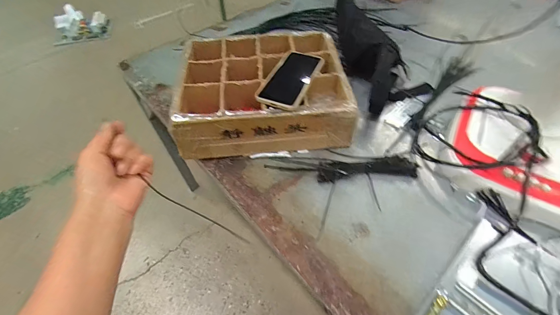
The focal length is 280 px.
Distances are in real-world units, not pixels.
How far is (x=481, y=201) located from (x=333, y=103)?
0.305 metres

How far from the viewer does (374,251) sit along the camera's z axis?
0.445 metres

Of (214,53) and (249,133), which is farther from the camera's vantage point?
(214,53)

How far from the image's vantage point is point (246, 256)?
1049 millimetres

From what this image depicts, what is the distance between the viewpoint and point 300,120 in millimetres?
513

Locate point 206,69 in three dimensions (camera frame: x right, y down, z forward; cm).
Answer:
(-15.6, -18.7, 60.6)

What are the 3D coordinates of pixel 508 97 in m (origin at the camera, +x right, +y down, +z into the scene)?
(0.453, -0.119, 0.562)

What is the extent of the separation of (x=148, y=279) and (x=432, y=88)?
108.9 cm

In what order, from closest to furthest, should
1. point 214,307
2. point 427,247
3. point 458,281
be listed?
point 458,281
point 427,247
point 214,307

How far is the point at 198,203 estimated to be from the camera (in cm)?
125.0

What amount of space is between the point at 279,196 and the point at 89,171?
0.291 meters

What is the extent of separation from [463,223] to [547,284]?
11.8 centimetres

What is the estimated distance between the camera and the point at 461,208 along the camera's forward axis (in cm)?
47.8

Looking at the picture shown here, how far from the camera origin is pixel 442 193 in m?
0.504

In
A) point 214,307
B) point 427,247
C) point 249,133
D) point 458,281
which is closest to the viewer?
point 458,281

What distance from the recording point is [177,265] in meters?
1.055

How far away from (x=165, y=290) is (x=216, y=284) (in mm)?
176

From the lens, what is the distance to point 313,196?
0.497 metres

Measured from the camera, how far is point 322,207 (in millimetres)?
483

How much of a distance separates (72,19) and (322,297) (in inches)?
107.07

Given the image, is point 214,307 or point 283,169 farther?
point 214,307

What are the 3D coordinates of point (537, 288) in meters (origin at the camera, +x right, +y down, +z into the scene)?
(0.351, 0.178, 0.386)

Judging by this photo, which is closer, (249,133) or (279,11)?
(249,133)
